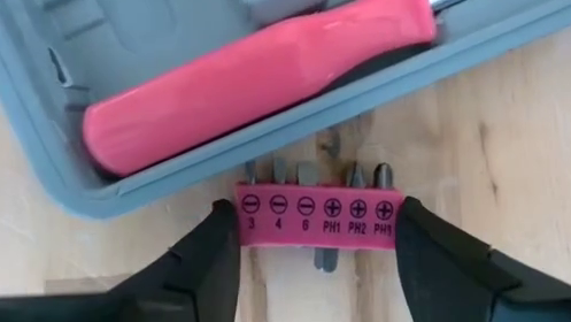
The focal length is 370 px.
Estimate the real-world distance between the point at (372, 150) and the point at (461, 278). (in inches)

Looks like 2.0 in.

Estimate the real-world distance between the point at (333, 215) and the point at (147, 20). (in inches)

Looks like 3.0 in.

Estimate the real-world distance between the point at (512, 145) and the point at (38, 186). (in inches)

Looks like 5.7 in.

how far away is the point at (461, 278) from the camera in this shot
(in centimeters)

About 6.8 cm.

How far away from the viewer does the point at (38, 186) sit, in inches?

The camera is 4.3 in from the point at (38, 186).

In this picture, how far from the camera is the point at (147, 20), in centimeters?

10.6 cm.

